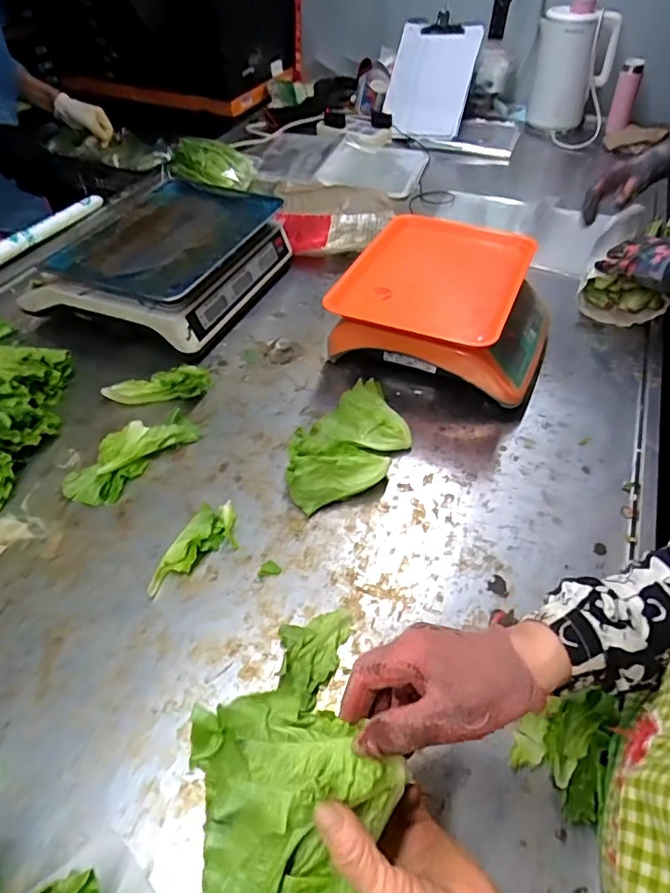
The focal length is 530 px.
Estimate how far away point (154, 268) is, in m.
0.827
